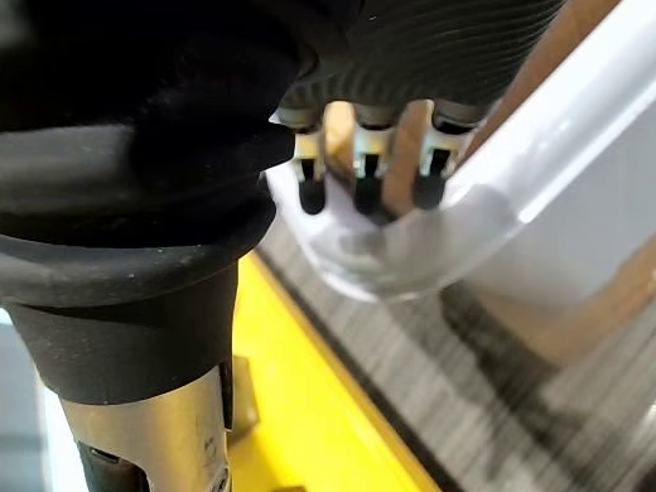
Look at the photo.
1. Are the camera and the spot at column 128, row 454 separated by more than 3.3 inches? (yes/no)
No
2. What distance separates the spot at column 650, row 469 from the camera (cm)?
Its depth is about 42.3 centimeters.
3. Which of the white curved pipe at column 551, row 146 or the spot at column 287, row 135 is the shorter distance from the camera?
The spot at column 287, row 135.
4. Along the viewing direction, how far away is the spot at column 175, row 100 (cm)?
Looks like 4.8 centimeters.
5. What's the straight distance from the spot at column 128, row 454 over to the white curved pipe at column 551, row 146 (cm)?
Roughly 14.5 centimeters.
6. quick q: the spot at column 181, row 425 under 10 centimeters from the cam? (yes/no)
Yes
